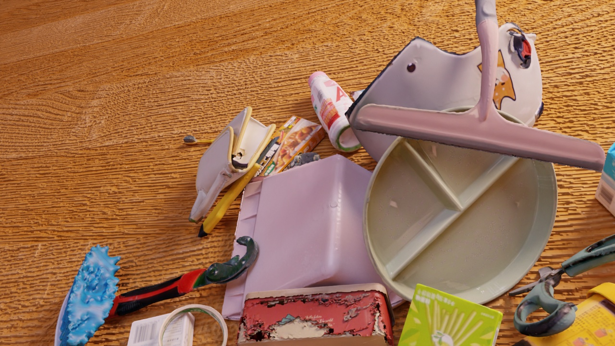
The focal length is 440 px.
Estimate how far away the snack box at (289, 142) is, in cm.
76.5
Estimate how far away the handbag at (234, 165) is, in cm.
69.9
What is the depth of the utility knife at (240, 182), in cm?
68.8
